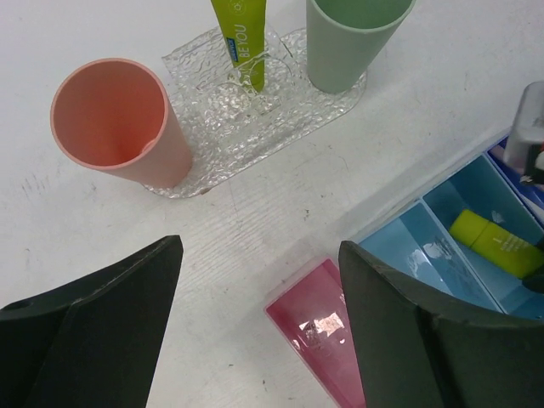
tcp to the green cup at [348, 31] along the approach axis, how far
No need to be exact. 18 centimetres.
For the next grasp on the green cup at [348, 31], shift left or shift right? Right.
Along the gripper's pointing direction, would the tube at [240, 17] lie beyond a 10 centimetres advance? Yes.
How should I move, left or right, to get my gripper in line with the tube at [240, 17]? Left.
